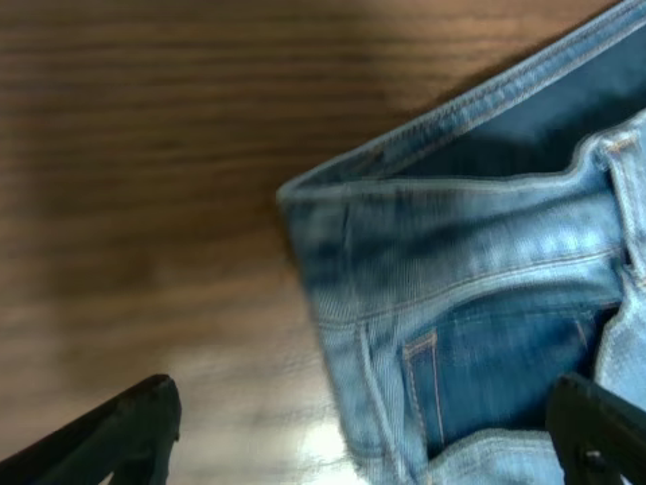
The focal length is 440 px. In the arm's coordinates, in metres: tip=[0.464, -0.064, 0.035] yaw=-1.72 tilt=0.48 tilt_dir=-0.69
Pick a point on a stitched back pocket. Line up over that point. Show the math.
Stitched back pocket: at (489, 357)
Going straight down, the gripper lands at: (331, 349)
Gap right in the picture: about 0.051 m
Gap up in the picture: about -0.005 m
Picture right, in the arm's axes = (cos(yaw), sin(yaw)) = (cos(-1.72), sin(-1.72)) = (-0.149, -0.989)
Picture up, in the arm's axes = (-sin(yaw), cos(yaw)) = (0.989, -0.149)
Move = gap right * picture right + gap up * picture up = 0.051 * (-0.149, -0.989) + (-0.005) * (0.989, -0.149) = (-0.013, -0.050) m
New position = tip + move = (0.464, -0.064) + (-0.013, -0.050) = (0.451, -0.114) m
Length of the move = sqrt((-0.013)^2 + (-0.050)^2) = 0.052 m
Already lined up (within 0.02 m)? 0.052 >= 0.02, so no
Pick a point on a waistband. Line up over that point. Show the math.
Waistband: at (408, 243)
Going straight down, the gripper lands at: (331, 349)
Gap right in the picture: about 0.023 m
Gap up in the picture: about 0.032 m
Picture right, in the arm's axes = (cos(yaw), sin(yaw)) = (cos(-1.72), sin(-1.72)) = (-0.149, -0.989)
Picture up, in the arm's axes = (-sin(yaw), cos(yaw)) = (0.989, -0.149)
Move = gap right * picture right + gap up * picture up = 0.023 * (-0.149, -0.989) + 0.032 * (0.989, -0.149) = (0.028, -0.028) m
New position = tip + move = (0.464, -0.064) + (0.028, -0.028) = (0.492, -0.092) m
Length of the move = sqrt(0.028^2 + (-0.028)^2) = 0.040 m
Already lined up (within 0.02 m)? 0.040 >= 0.02, so no
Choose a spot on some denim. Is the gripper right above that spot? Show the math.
Denim: at (545, 236)
Going straight down, the gripper lands at: (331, 349)
Gap right in the picture: about 0.065 m
Gap up in the picture: about 0.035 m
Picture right, in the arm's axes = (cos(yaw), sin(yaw)) = (cos(-1.72), sin(-1.72)) = (-0.149, -0.989)
Picture up, in the arm's axes = (-sin(yaw), cos(yaw)) = (0.989, -0.149)
Move = gap right * picture right + gap up * picture up = 0.065 * (-0.149, -0.989) + 0.035 * (0.989, -0.149) = (0.025, -0.069) m
New position = tip + move = (0.464, -0.064) + (0.025, -0.069) = (0.489, -0.133) m
Length of the move = sqrt(0.025^2 + (-0.069)^2) = 0.073 m
Lined up (within 0.02 m)? 0.073 >= 0.02, so no
